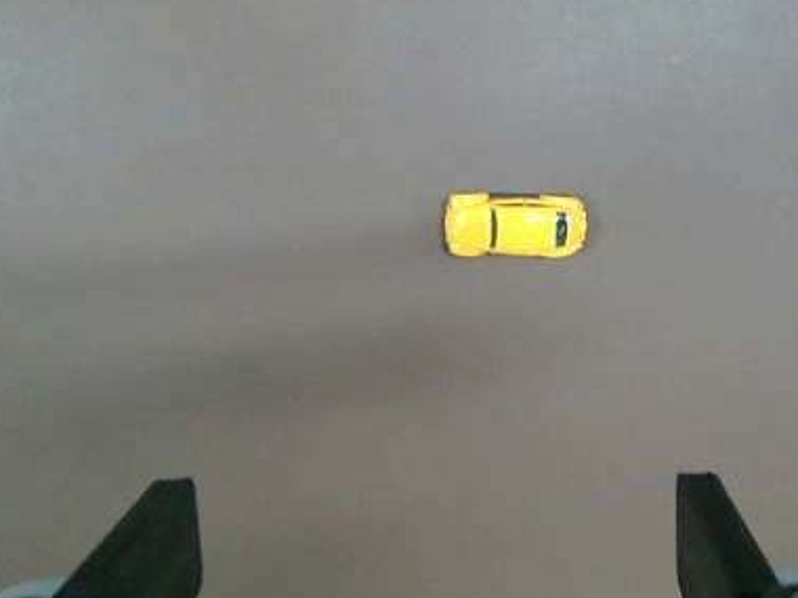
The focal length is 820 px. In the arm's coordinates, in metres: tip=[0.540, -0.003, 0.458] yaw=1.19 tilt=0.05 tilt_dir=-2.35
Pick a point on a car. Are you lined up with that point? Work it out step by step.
Car: pixel (528, 225)
Spot straight below the gripper: (504, 216)
Offset right in the picture: about 0.018 m
Offset up in the picture: about -0.007 m
Picture right, in the arm's axes = (cos(yaw), sin(yaw)) = (cos(1.19), sin(1.19)) = (0.372, 0.928)
Picture up, in the arm's axes = (-sin(yaw), cos(yaw)) = (-0.928, 0.372)
Move = offset right * picture right + offset up * picture up = 0.018 * (0.372, 0.928) + (-0.007) * (-0.928, 0.372) = (0.013, 0.014) m
Goal = tip + move = (0.540, -0.003) + (0.013, 0.014) = (0.553, 0.011) m
Length of the move = sqrt(0.013^2 + 0.014^2) = 0.019 m
Lined up (within 0.02 m)? 0.019 < 0.02, so yes
